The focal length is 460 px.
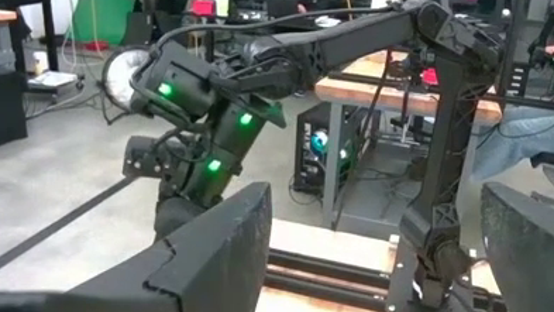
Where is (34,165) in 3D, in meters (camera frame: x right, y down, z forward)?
(-1.522, 0.054, 3.117)

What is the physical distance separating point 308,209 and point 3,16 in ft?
8.635

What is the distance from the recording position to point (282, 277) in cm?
73.7

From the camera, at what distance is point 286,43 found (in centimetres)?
46.3

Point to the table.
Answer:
(487,112)

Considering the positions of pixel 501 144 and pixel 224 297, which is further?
pixel 501 144

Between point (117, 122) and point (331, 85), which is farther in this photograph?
point (117, 122)

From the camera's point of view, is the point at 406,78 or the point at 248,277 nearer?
the point at 248,277

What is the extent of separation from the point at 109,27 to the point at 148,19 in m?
0.438

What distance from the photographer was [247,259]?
3.48 inches

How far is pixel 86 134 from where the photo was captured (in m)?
3.631

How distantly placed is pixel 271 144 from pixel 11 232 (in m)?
1.704

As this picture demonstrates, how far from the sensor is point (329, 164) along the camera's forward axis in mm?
2080

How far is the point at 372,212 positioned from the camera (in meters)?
2.265

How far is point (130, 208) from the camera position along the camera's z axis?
2639mm

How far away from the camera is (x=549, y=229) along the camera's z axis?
7.5 centimetres

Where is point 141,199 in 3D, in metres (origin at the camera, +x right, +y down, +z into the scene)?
(-0.757, 0.243, 2.743)

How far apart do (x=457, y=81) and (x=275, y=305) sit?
0.417 metres
